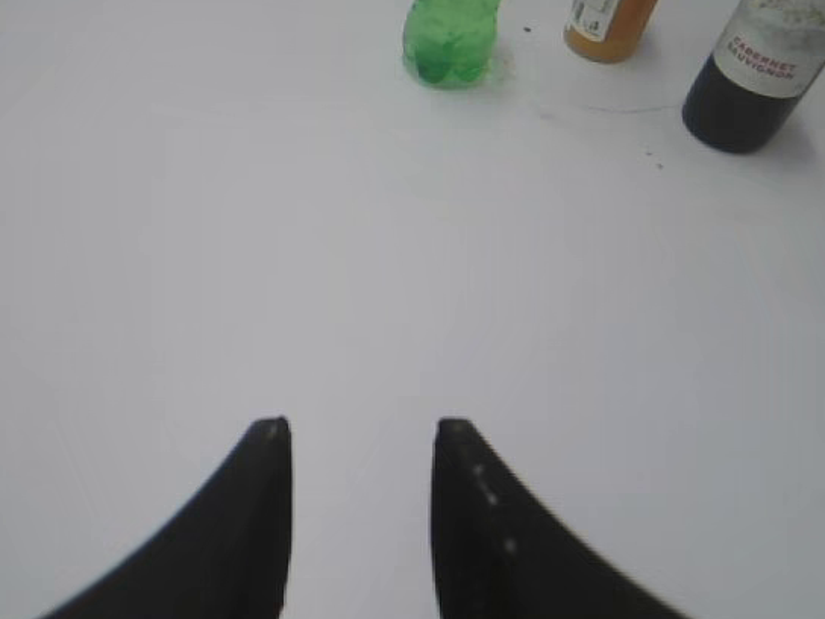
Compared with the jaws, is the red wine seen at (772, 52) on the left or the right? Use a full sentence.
In the photo, the red wine seen at (772, 52) is found to the right of the gripper.
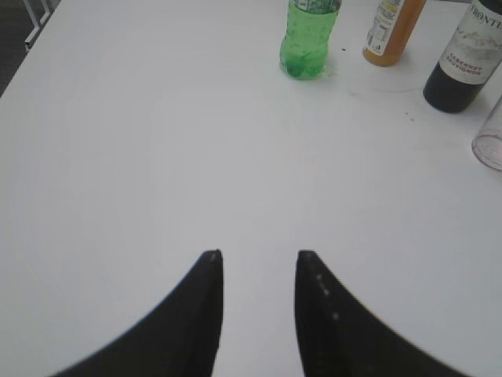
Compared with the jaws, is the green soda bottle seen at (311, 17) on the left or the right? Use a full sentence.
In the photo, the green soda bottle seen at (311, 17) is found to the right of the gripper.
